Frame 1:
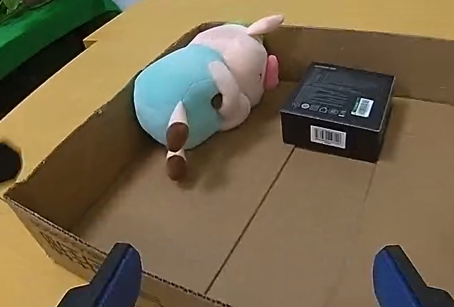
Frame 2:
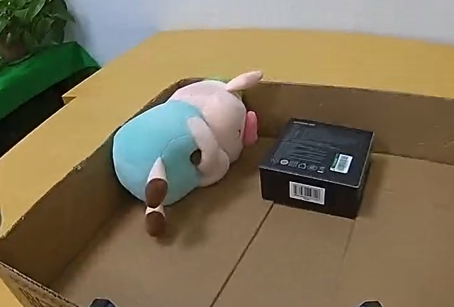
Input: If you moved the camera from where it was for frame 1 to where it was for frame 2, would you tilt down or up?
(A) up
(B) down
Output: A
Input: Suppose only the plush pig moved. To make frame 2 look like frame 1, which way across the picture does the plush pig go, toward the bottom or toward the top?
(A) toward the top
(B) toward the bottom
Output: A
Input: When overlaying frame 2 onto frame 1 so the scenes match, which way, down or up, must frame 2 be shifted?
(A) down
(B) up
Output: B
